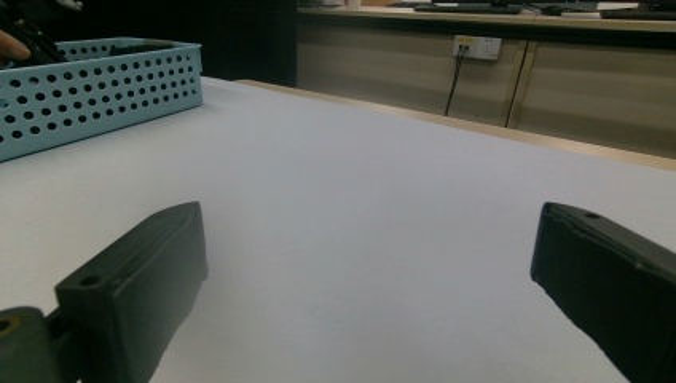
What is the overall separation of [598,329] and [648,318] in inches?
0.49

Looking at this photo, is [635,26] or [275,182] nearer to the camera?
[275,182]

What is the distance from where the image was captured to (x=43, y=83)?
0.341 metres

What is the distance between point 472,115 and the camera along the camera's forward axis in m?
1.453

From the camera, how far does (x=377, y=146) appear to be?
38.8 cm

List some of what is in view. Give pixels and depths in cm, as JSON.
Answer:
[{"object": "basket", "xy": [98, 90], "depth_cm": 38.4}]

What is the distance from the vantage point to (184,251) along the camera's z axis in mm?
76

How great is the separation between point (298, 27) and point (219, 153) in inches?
60.32

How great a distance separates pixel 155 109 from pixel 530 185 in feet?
1.461

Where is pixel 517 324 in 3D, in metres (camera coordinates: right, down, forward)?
(0.095, 0.071, 0.182)

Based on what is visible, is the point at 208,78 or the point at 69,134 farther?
the point at 208,78

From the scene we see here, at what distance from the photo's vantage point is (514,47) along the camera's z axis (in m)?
1.277

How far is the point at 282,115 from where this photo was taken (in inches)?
18.74

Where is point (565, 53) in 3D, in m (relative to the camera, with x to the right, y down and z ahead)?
(0.799, -0.483, 1.208)

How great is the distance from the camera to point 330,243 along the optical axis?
0.238m

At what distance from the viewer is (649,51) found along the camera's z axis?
1094mm

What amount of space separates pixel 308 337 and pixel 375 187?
15.9 cm

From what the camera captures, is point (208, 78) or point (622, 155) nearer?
point (622, 155)
